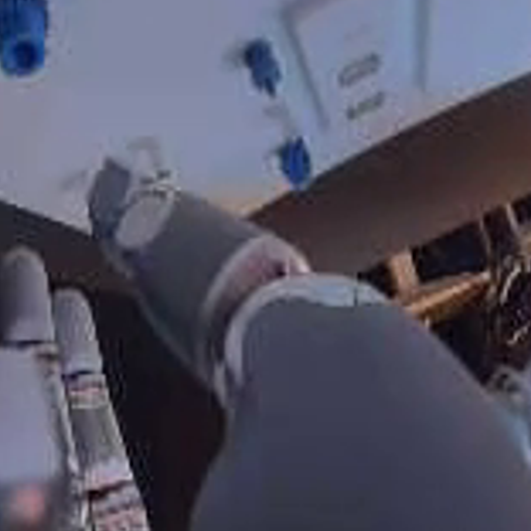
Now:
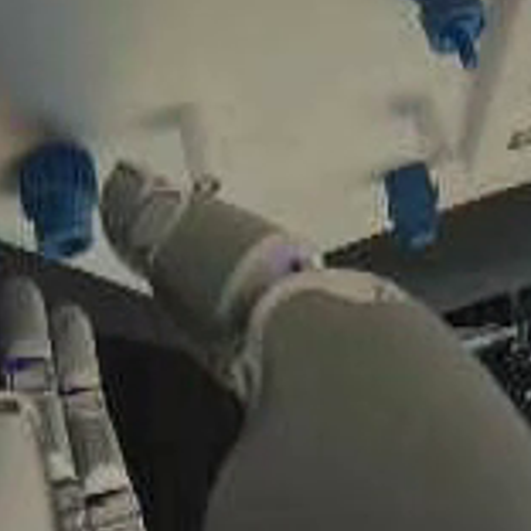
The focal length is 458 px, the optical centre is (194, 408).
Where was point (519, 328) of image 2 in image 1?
[492, 273]
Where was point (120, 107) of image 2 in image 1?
[115, 142]
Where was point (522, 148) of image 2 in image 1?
[358, 117]
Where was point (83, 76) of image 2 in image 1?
[97, 132]
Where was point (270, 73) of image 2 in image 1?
[187, 114]
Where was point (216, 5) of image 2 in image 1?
[154, 93]
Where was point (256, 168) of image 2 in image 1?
[193, 162]
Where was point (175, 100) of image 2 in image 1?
[142, 135]
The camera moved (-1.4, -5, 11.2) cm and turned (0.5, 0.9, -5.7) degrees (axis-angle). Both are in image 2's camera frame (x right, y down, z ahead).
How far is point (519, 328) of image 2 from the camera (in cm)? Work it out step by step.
Match in image 1: (492, 273)
Lens distortion: too large to triangulate
Depth ≈ 120.5 cm
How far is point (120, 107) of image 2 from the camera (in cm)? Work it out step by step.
Match in image 1: (115, 142)
Lens distortion: too large to triangulate
Depth ≈ 10.3 cm
